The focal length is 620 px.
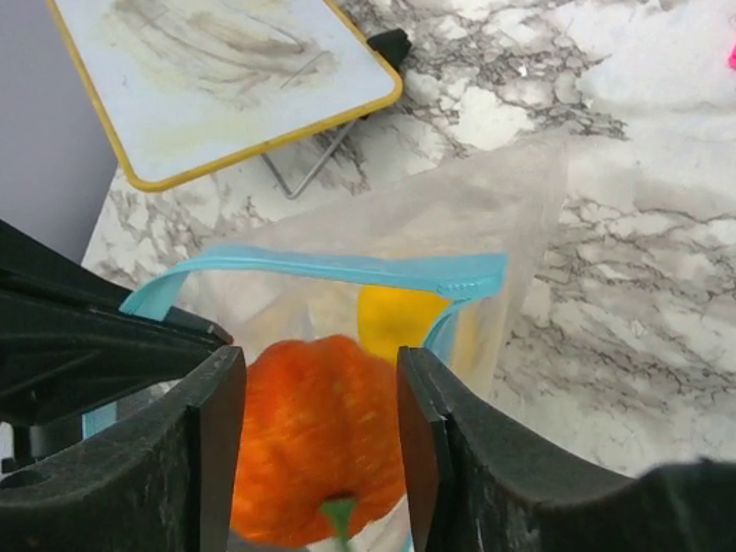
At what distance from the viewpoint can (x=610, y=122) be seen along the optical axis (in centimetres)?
38.8

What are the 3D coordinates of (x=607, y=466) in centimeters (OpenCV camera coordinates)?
(14.1, 11.2, 36.2)

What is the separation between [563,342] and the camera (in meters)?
0.388

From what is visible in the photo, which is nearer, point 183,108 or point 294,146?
point 183,108

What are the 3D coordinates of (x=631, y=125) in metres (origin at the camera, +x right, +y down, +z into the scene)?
(0.161, -0.092, 0.380)

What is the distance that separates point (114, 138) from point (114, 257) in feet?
1.069

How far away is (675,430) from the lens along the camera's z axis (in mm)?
344

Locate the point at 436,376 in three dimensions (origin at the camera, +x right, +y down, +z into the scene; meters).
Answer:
(0.013, 0.019, 0.118)

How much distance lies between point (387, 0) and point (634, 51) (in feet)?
0.704

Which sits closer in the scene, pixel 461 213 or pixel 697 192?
pixel 697 192

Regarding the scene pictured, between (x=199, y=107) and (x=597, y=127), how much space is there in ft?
0.897

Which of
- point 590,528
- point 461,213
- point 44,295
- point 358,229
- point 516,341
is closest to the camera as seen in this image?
point 590,528

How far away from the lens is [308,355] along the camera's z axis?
7.74 inches

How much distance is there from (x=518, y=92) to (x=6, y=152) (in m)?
0.571

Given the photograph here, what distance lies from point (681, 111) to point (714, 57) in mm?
34

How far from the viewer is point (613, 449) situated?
36.2 centimetres

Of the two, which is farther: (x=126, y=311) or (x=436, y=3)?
(x=436, y=3)

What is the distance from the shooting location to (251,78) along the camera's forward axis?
0.460 metres

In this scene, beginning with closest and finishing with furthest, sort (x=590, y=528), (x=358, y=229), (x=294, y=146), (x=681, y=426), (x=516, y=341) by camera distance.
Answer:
(x=590, y=528) < (x=681, y=426) < (x=516, y=341) < (x=358, y=229) < (x=294, y=146)

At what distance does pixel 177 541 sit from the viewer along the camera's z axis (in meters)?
0.086

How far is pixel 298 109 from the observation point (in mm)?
441

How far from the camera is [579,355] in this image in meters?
0.381

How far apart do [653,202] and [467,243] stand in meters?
0.118
